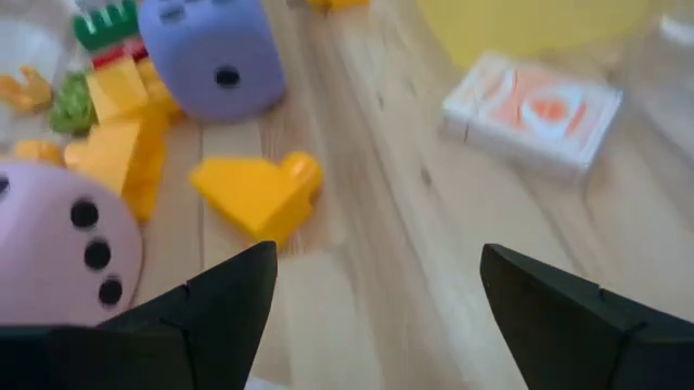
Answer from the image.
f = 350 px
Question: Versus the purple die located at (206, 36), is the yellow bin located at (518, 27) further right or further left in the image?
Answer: right

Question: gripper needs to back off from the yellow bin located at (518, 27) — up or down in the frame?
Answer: down

